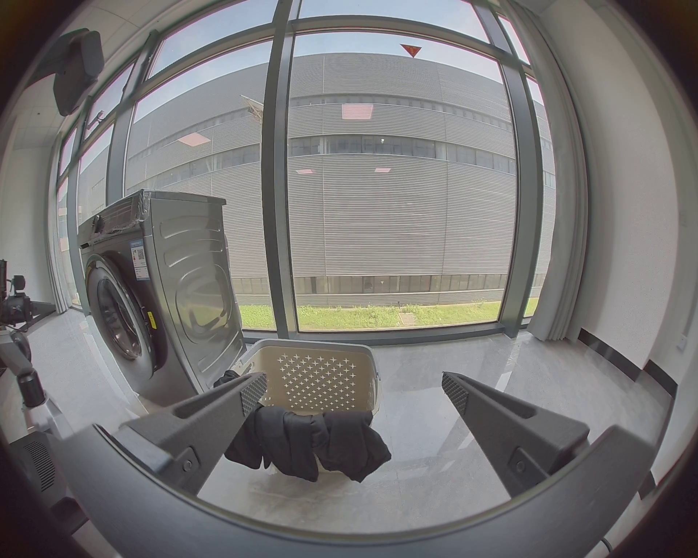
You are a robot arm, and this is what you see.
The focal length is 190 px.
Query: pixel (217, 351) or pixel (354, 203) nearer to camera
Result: Pixel (217, 351)
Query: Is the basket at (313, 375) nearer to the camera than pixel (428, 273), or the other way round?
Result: The basket at (313, 375)
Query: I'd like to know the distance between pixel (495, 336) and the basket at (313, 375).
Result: Roughly 123.6 cm
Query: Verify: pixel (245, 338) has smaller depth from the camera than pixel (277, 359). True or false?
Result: False
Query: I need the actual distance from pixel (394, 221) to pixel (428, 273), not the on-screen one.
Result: Roughly 36.1 cm
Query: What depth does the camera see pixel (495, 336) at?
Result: Roughly 107.7 cm
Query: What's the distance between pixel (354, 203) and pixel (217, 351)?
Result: Roughly 92.3 cm
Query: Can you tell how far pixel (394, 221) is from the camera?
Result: Roughly 97.0 cm
